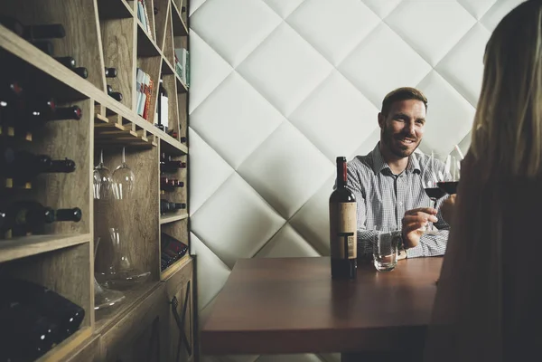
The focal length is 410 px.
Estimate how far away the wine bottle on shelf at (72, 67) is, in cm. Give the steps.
Edges: (55, 57), (86, 78)
Physical size ≈ 8.8 cm
Size in the image = √((86 - 55)² + (78 - 57)²) = 37 px
Distance = focal length × physical size / size in the image = 410 × 8.8 / 37 = 97.5 cm
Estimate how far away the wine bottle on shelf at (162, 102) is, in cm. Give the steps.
Edges: (162, 79), (158, 126)
Physical size ≈ 21.3 cm
Size in the image = √((162 - 158)² + (126 - 79)²) = 47 px
Distance = focal length × physical size / size in the image = 410 × 21.3 / 47 = 185.8 cm
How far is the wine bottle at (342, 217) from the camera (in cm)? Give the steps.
Edges: (342, 156), (342, 278)
Physical size ≈ 29.3 cm
Size in the image = 278 - 156 = 122 px
Distance = focal length × physical size / size in the image = 410 × 29.3 / 122 = 98.5 cm
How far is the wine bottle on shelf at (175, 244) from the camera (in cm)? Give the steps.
Edges: (161, 238), (187, 251)
Physical size ≈ 14.6 cm
Size in the image = √((187 - 161)² + (251 - 238)²) = 29 px
Distance = focal length × physical size / size in the image = 410 × 14.6 / 29 = 206.4 cm
